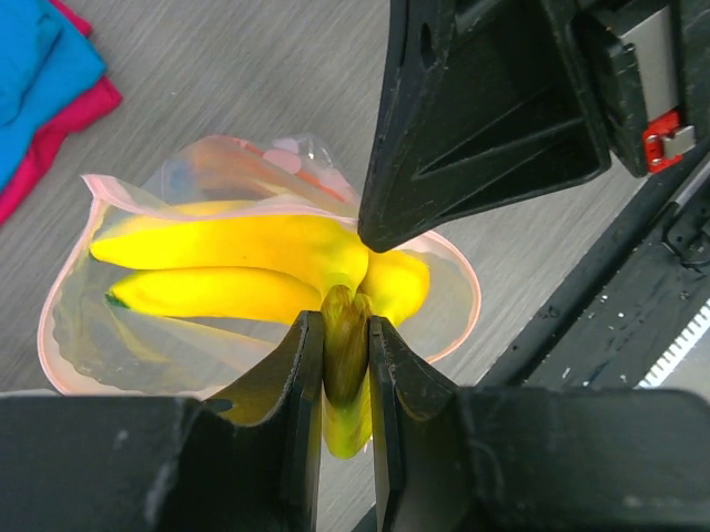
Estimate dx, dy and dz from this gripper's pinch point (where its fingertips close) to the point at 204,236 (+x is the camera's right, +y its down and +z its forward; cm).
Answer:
(-6.9, -3.3, 5.8)

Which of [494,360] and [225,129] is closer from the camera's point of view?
[225,129]

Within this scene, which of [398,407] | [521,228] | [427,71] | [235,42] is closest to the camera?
[398,407]

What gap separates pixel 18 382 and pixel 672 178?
0.73 meters

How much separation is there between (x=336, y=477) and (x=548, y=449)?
49.4cm

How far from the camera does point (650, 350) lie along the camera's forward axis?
487mm

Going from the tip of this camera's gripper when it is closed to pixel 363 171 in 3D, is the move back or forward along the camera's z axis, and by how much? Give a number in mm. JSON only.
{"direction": "forward", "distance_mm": 299}

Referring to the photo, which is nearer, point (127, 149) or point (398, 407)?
point (398, 407)

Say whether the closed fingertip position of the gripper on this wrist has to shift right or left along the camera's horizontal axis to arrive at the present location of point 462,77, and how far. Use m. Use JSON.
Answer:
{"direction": "right", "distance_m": 0.029}

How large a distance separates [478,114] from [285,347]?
0.261 feet

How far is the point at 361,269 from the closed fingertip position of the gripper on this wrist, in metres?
0.04

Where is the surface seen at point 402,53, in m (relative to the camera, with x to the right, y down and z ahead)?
(0.012, -0.055, 0.111)

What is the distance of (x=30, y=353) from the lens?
0.44 m

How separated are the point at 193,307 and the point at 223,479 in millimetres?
196

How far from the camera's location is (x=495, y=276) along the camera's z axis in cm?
46.9

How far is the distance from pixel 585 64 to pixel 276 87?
387mm

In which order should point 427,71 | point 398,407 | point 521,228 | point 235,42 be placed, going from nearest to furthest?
point 398,407
point 427,71
point 235,42
point 521,228

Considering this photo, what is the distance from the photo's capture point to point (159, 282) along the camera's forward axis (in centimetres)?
21.9

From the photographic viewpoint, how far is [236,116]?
17.08 inches

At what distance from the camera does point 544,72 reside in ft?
0.35

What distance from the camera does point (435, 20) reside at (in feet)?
0.28

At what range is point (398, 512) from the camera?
0.07 metres

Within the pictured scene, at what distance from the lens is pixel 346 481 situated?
47.6cm

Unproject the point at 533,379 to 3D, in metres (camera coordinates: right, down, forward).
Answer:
(0.197, 0.124, 0.482)

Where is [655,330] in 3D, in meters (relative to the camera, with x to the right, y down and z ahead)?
(0.337, 0.070, 0.485)

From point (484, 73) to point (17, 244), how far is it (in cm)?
49.0
